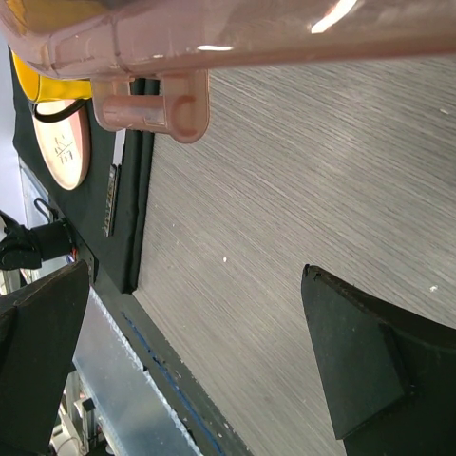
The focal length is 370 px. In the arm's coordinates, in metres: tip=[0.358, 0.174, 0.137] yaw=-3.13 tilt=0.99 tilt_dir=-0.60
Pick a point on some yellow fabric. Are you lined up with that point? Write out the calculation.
Yellow fabric: pixel (40, 89)
Where the gripper would land, going straight down: (354, 211)
Offset right in the picture ≈ -0.268 m
Offset up in the picture ≈ 0.064 m
Picture right, in the arm's axes = (cos(yaw), sin(yaw)) = (cos(-3.13), sin(-3.13)) = (-1.000, -0.012)
Picture up, in the arm's axes = (-sin(yaw), cos(yaw)) = (0.012, -1.000)
Move = offset right × picture right + offset up × picture up = -0.268 × (-1.000, -0.012) + 0.064 × (0.012, -1.000) = (0.269, -0.061) m
Goal = tip + move = (0.358, 0.174) + (0.269, -0.061) = (0.627, 0.113) m
Distance to move = √(0.269² + (-0.061)²) = 0.276 m
Lined up (within 0.02 m)? 0.276 ≥ 0.02, so no
